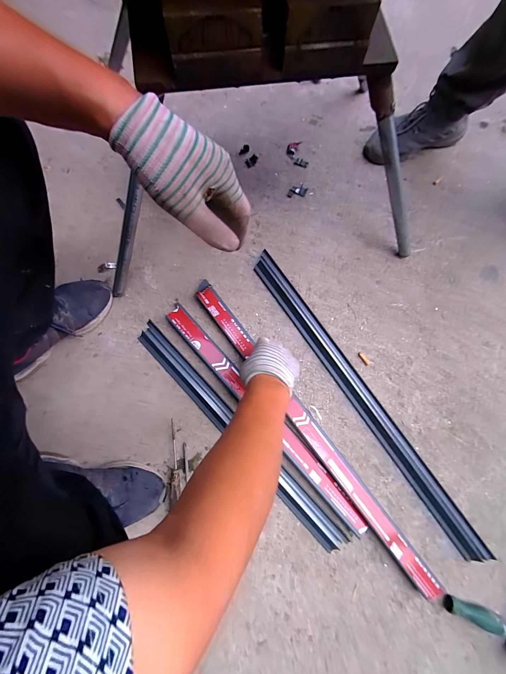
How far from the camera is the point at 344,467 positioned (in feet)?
1.800

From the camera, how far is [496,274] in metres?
0.644

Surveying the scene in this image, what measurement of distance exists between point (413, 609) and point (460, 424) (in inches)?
14.32

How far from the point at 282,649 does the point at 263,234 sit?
84.1 centimetres

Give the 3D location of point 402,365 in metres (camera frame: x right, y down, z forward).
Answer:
(0.335, 0.063, 0.604)

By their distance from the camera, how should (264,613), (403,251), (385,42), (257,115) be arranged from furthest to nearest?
(257,115) → (403,251) → (264,613) → (385,42)

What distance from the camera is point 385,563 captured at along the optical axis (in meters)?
0.529

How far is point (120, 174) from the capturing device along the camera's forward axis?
0.654 meters

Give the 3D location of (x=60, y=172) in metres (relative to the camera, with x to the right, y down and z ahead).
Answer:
(-0.467, -0.401, 0.657)

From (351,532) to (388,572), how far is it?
0.098 metres

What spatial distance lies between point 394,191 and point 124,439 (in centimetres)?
74.8

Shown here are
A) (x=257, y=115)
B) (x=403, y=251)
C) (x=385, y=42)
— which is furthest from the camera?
(x=257, y=115)

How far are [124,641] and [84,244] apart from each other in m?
0.701

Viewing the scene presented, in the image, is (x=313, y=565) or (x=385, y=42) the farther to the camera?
(x=313, y=565)

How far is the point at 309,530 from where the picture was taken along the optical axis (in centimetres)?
53.4

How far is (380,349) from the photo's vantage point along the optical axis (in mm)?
611

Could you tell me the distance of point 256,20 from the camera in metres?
0.307

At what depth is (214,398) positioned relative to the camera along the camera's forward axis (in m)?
0.586

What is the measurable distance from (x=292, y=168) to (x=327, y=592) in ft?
3.098

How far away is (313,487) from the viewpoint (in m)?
0.539

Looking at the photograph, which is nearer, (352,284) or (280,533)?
(280,533)

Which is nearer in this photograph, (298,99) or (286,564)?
(286,564)

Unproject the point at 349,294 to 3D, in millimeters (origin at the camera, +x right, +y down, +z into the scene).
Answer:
(226, -99, 630)
